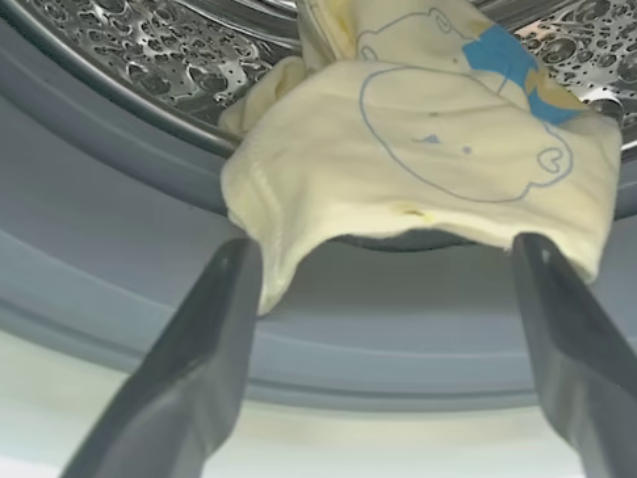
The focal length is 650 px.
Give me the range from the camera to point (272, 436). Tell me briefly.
Somewhere near 18.3 cm.
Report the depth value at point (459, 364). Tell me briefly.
About 16.6 cm.
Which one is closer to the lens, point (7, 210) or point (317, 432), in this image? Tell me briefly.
It looks like point (7, 210) is nearer.
